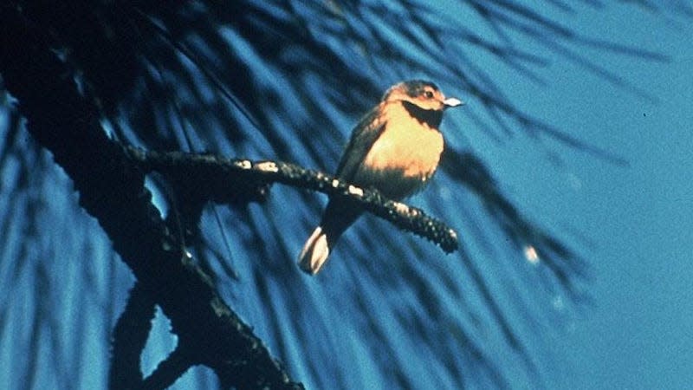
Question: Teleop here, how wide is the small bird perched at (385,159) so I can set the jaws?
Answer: 46 millimeters

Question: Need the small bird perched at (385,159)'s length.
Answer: 120 millimeters

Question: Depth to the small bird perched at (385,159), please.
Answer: 878 millimeters

